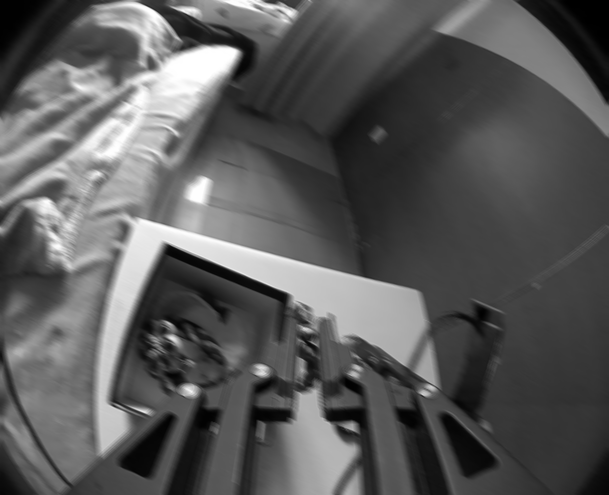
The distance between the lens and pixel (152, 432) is forty-four millimetres.
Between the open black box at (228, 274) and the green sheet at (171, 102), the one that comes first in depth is the open black box.
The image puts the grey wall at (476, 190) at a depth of five hundred ninety-four millimetres.
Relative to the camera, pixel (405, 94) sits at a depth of nine hundred nineteen millimetres.
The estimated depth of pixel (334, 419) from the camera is sixty-seven millimetres.
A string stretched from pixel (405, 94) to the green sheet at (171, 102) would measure one thousand one hundred fifty-nine millimetres.
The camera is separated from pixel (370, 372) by seventy-eight millimetres.
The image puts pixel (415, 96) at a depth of eight hundred fifty-six millimetres.
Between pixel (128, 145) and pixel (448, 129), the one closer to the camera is pixel (128, 145).
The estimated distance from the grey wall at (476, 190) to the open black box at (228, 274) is seven hundred ninety-one millimetres.
